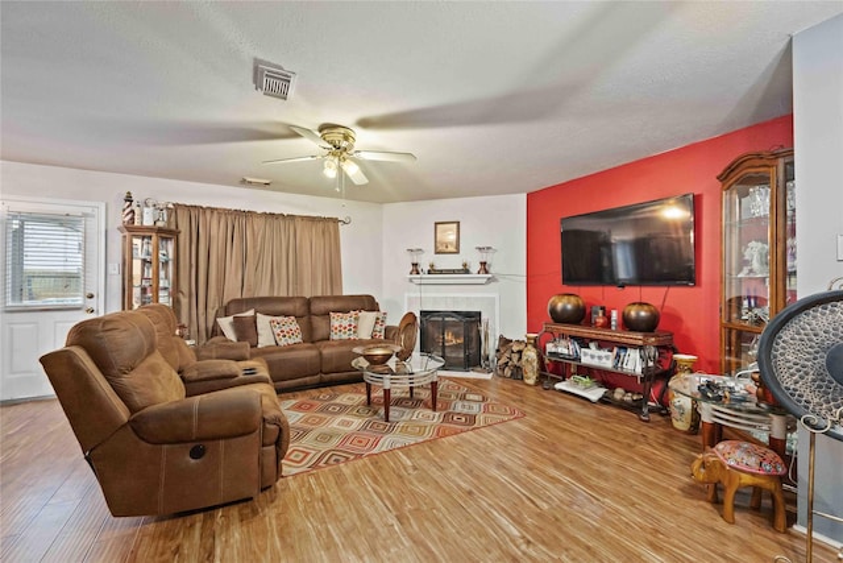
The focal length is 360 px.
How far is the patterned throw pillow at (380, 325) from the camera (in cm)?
482.0
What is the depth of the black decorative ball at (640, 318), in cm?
331.1
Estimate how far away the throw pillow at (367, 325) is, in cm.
478.1
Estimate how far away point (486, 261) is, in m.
5.070
